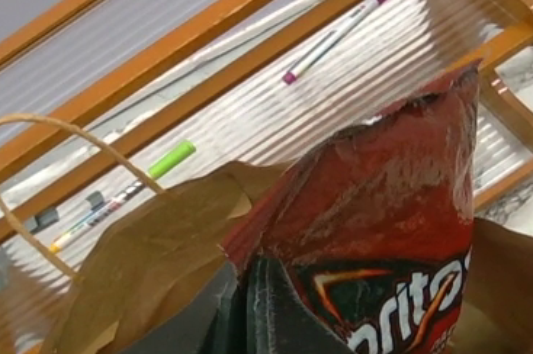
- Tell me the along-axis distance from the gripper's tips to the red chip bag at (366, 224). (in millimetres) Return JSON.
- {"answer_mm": 13}
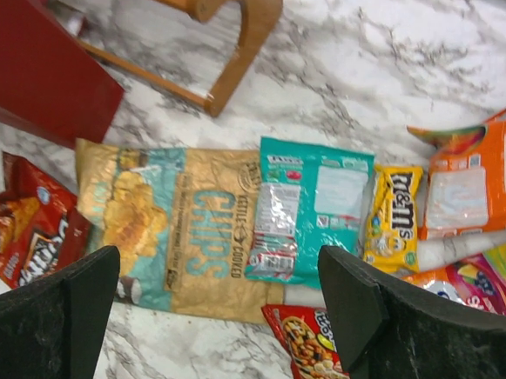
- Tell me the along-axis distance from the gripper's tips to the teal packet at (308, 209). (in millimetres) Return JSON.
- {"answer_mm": 165}
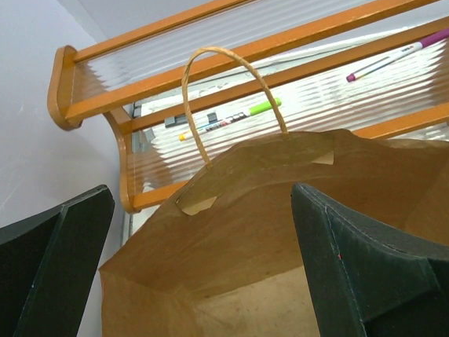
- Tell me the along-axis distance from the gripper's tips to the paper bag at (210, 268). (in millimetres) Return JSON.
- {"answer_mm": 58}
